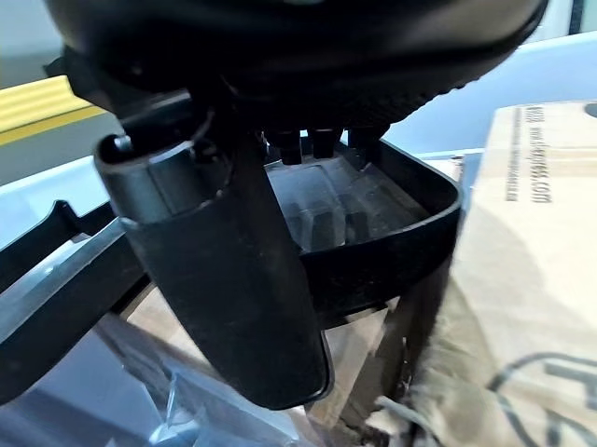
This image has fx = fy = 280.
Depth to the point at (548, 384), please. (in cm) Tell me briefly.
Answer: The point at (548, 384) sits 6.2 centimetres from the camera.
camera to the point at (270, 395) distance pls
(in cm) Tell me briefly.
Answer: In this image, the depth of the point at (270, 395) is roughly 7.9 centimetres.
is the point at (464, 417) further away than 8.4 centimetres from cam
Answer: No
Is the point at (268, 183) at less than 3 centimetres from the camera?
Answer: No
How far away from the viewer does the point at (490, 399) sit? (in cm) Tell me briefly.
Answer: The depth of the point at (490, 399) is 6.3 centimetres.
